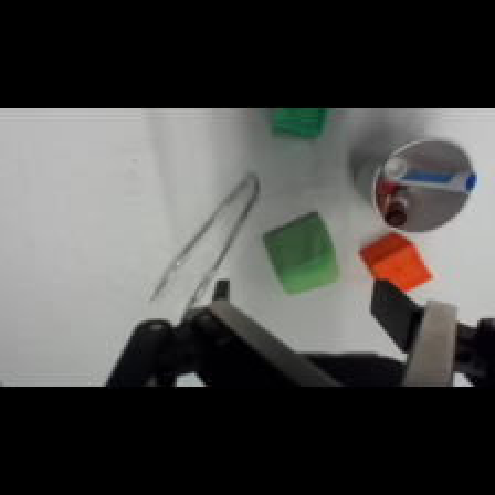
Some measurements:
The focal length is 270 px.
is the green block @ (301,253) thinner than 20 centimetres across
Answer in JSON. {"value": true}
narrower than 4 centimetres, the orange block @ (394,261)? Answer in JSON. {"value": false}
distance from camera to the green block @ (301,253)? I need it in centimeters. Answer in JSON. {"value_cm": 35.8}
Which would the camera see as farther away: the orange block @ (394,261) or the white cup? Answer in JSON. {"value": "orange block"}
